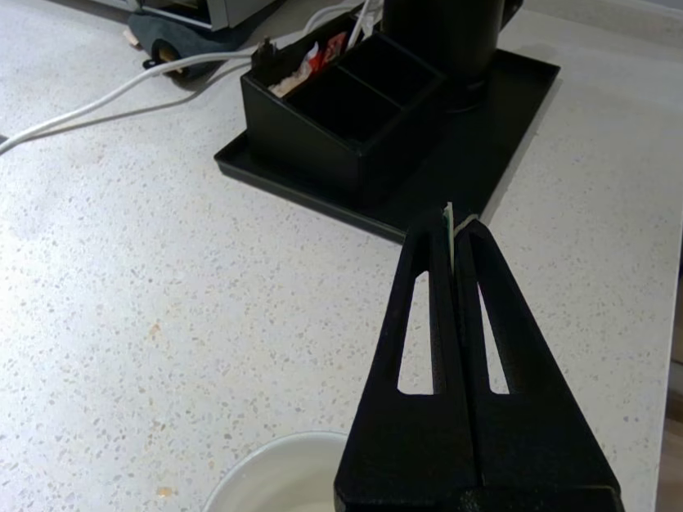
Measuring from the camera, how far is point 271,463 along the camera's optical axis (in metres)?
0.234

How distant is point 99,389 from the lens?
36.2cm

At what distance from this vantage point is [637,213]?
1.555 feet

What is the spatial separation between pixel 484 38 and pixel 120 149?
0.373 metres

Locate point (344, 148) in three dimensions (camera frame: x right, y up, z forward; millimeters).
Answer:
(5, 85, 427)

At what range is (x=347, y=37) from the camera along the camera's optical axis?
520 mm

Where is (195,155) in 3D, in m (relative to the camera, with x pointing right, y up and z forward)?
(-0.135, 0.094, 0.523)

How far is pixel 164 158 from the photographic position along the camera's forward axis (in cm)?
52.1

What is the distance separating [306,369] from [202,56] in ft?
1.277

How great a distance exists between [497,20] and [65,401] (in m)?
0.502

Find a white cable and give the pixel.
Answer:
(123, 89)

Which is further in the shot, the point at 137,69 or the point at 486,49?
the point at 137,69

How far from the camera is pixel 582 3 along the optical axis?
73.3 cm

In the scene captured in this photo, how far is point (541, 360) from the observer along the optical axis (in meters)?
0.087

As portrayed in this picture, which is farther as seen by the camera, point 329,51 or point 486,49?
point 486,49

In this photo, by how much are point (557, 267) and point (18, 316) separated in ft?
1.343

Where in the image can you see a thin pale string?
(450, 217)

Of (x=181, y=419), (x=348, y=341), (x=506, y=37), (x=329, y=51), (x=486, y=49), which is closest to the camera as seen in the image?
(x=181, y=419)

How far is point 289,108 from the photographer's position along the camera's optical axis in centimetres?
43.5
